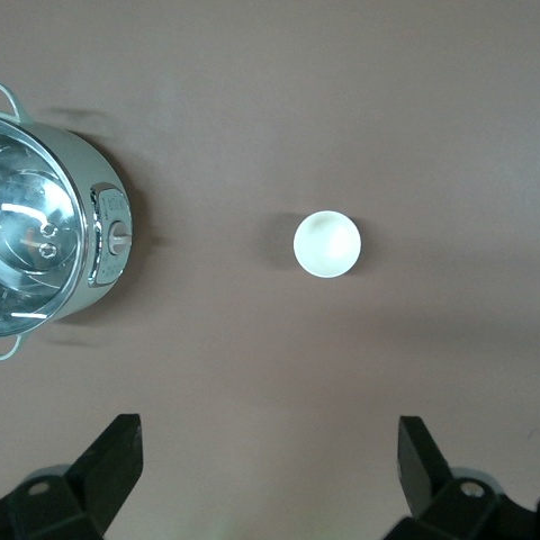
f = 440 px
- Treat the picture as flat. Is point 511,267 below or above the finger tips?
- Above.
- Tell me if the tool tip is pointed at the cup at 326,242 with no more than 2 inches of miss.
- No.
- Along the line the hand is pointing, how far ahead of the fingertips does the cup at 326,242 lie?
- 0.376 meters.
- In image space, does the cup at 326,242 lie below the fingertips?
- No.
